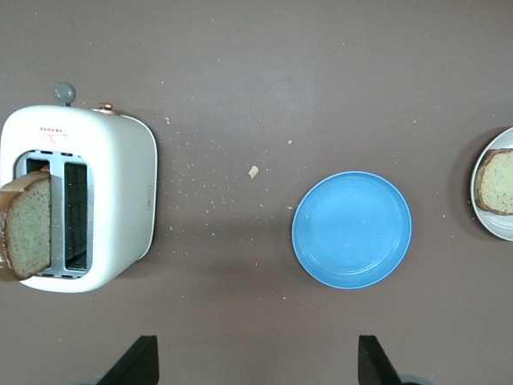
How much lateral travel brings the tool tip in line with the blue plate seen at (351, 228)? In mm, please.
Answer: Looks like 128 millimetres right.
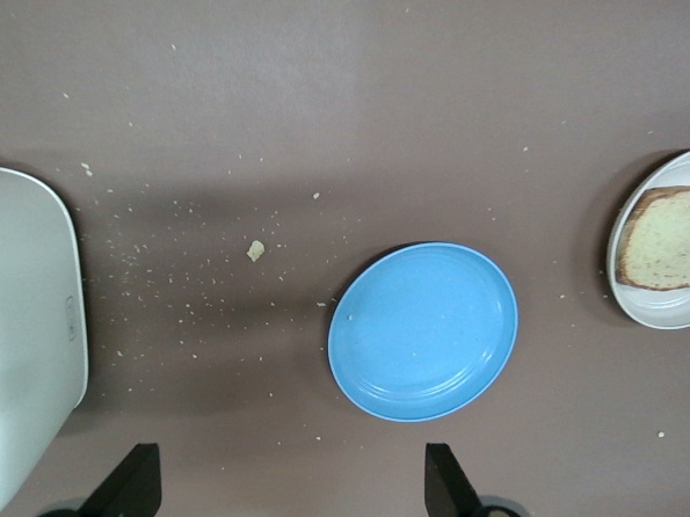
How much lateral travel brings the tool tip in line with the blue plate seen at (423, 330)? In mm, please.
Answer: Looks like 116 millimetres right.
